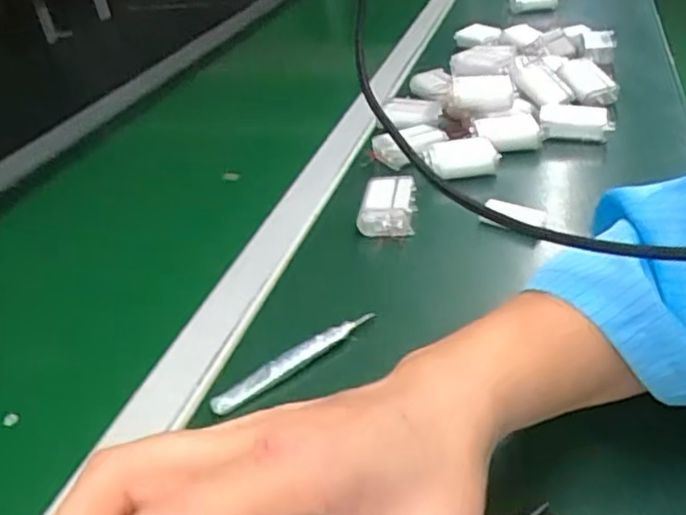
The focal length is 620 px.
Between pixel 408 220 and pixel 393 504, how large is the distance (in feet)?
1.031

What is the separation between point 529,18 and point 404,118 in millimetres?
440

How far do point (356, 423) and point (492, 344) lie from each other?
0.282 ft

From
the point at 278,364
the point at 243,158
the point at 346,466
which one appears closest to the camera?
the point at 346,466

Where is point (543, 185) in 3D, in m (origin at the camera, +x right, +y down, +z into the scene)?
(0.187, -0.067, 0.578)

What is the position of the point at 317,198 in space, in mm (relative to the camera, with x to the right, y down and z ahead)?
(-22, -51, 536)

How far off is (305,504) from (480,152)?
0.440 m

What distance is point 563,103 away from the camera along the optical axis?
609mm

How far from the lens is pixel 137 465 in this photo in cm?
16.3

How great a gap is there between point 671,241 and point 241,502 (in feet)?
0.706

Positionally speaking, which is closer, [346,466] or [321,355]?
[346,466]

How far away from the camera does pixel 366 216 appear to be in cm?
46.8

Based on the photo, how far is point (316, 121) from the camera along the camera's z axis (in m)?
1.142

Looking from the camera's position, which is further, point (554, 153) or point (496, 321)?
point (554, 153)

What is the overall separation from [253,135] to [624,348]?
39.11 inches

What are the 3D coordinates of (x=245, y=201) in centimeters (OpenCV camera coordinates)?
(-22.1, -12.7, 141.2)

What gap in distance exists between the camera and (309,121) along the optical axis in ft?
3.721

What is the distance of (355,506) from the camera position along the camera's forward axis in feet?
0.544

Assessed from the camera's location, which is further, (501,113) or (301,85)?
(301,85)

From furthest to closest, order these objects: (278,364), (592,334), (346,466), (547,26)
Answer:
(547,26), (278,364), (592,334), (346,466)

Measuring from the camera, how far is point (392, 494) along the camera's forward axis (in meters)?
0.170

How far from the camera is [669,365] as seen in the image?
25.6 centimetres

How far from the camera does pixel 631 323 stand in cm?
25.4
